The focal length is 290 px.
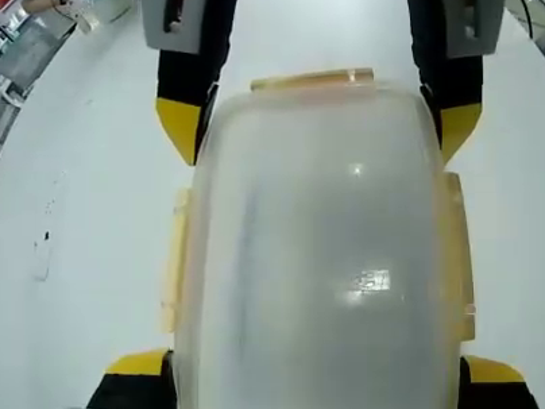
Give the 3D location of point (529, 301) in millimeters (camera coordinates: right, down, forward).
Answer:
(156, 59, 115)

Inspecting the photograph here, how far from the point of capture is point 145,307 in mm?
197

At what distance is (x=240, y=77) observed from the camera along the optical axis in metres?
0.259

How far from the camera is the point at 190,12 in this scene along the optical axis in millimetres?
74

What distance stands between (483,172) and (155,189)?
258mm

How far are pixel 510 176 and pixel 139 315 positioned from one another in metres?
0.295

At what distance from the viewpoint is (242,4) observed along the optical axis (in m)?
0.335

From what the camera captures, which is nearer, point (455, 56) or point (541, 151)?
point (455, 56)

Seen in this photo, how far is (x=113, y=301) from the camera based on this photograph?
0.209m

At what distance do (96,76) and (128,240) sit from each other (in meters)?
0.373

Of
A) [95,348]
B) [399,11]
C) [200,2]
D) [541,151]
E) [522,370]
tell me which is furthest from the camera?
[399,11]

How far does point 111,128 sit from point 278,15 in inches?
9.48

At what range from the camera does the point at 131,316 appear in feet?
0.649

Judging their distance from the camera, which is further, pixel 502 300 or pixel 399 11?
pixel 399 11

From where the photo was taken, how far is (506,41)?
0.193m

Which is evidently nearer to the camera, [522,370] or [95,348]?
[522,370]

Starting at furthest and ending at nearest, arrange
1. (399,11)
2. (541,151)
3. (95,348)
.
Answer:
1. (399,11)
2. (95,348)
3. (541,151)

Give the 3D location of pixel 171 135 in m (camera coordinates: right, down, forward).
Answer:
(-0.045, -0.030, 0.118)

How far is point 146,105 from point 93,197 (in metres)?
0.116

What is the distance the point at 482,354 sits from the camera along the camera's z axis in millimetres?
116

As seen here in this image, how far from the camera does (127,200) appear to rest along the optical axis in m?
0.244

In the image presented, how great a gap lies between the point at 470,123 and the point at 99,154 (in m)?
0.351

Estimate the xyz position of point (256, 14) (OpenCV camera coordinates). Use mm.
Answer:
(-30, -243, 309)
